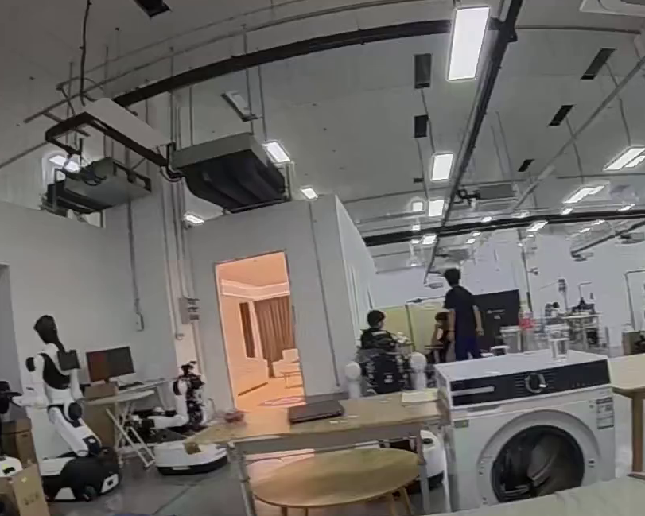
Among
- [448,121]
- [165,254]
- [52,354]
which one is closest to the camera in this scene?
[52,354]

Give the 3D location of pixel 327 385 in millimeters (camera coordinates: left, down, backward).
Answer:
(-57, 1795, -6241)

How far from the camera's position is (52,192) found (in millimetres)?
5367

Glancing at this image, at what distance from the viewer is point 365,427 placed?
4.815 feet

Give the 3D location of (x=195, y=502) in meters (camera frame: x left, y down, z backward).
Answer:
(0.925, 1.650, -2.746)

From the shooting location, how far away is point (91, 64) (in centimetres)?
568.6

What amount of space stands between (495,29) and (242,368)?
5538 mm

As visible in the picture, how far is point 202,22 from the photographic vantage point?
17.873ft

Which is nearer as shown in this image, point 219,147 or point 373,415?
point 373,415

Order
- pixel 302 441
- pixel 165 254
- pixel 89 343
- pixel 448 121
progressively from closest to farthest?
pixel 302 441 < pixel 89 343 < pixel 165 254 < pixel 448 121

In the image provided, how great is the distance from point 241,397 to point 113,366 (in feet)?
7.053

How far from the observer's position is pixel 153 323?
19.778ft

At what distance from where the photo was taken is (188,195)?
23.042ft

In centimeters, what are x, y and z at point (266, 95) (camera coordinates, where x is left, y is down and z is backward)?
(96.8, -281.6, -758.4)

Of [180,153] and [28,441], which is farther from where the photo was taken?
[180,153]

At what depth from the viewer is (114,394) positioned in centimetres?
452.1

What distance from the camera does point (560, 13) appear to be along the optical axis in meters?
5.501

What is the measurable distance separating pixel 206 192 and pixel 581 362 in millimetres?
5351

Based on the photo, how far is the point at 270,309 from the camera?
266.07 inches

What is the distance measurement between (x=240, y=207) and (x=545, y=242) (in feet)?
17.644

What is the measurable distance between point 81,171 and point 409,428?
530.4 centimetres

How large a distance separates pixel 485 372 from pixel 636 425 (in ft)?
1.994

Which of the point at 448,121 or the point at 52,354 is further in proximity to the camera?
the point at 448,121
